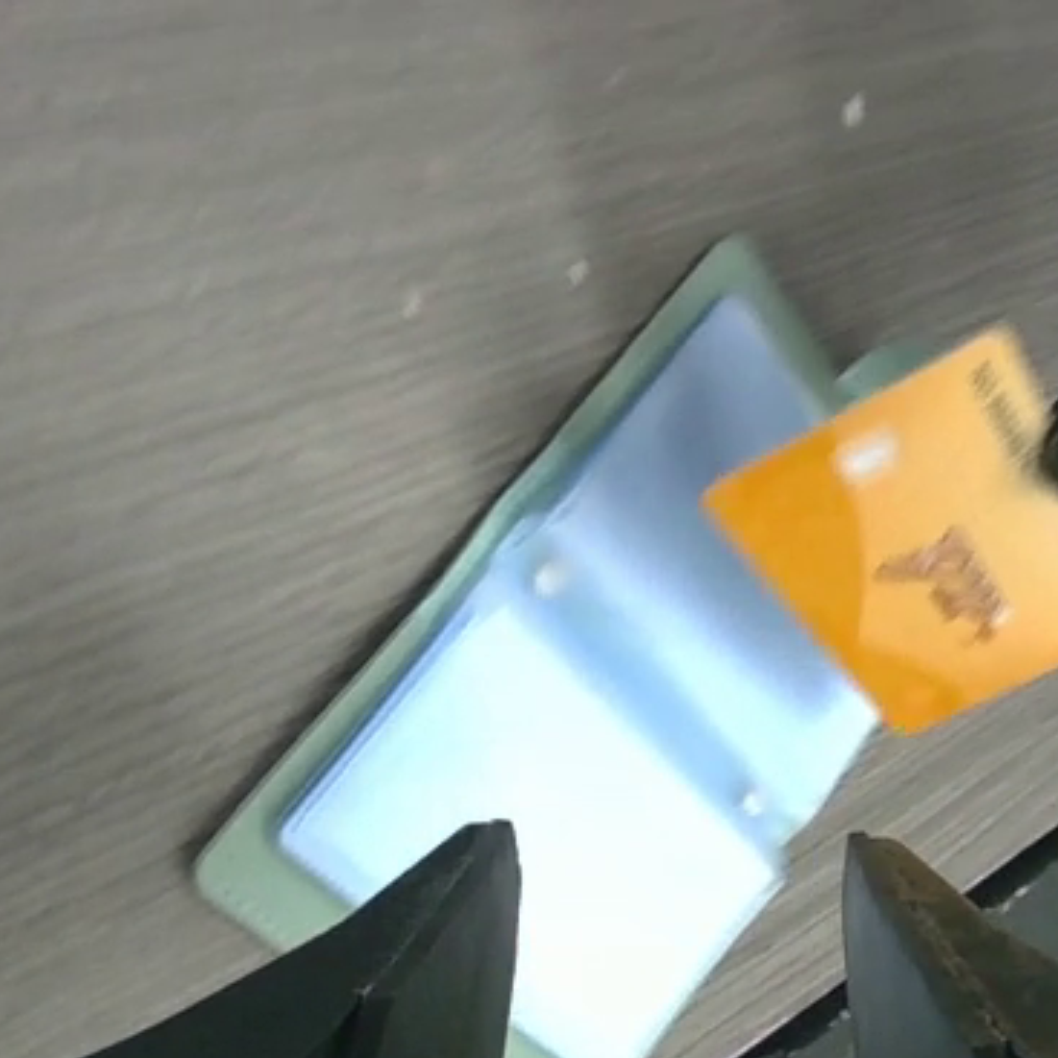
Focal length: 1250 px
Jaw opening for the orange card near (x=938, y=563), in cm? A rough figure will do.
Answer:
About 5cm across.
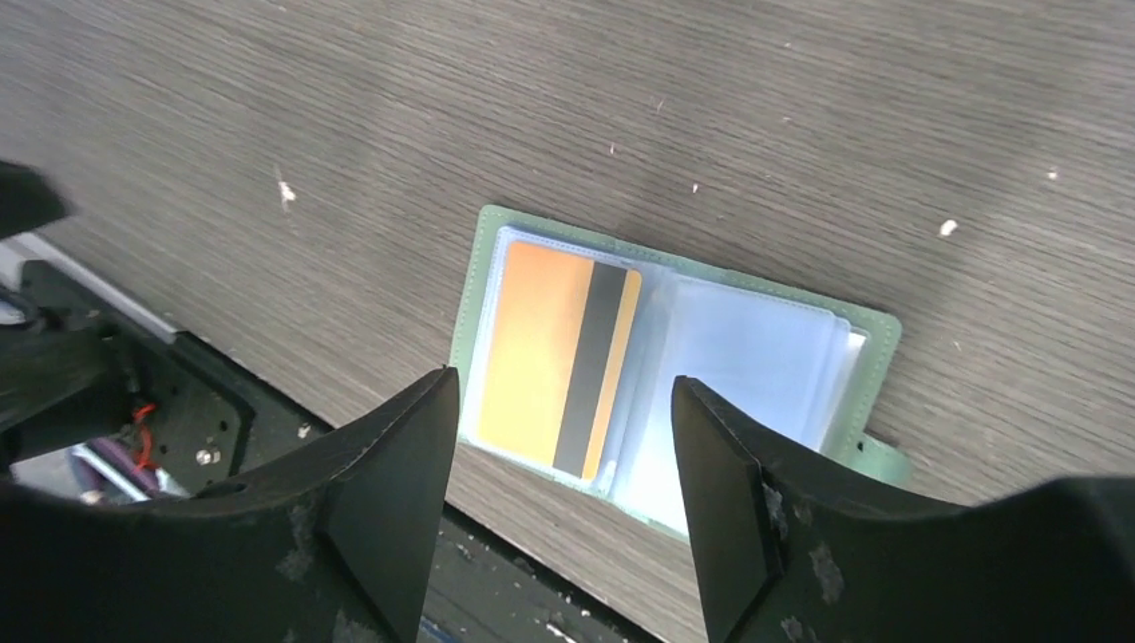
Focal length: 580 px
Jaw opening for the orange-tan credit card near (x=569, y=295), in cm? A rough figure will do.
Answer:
About 5cm across.
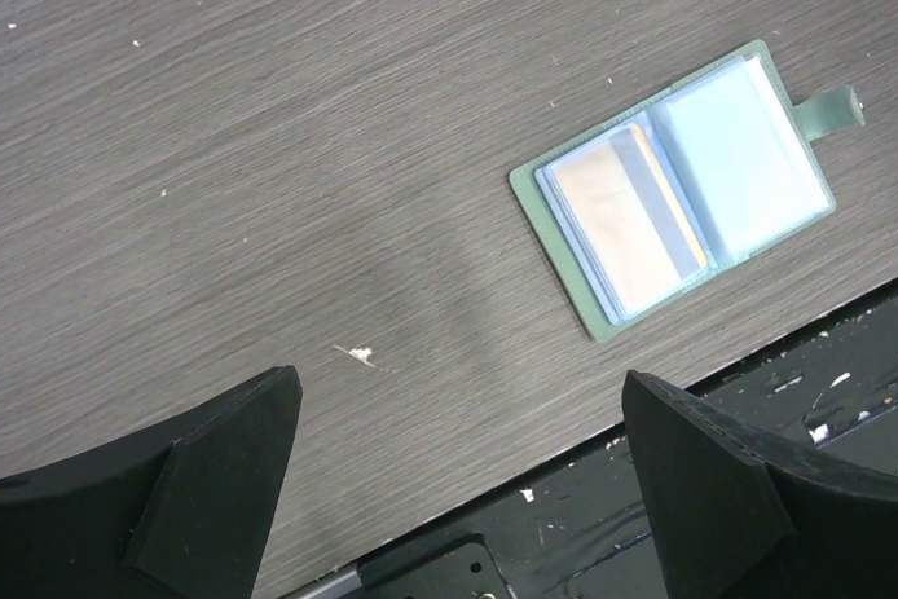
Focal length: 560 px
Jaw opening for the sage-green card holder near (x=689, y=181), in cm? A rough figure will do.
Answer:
About 10cm across.
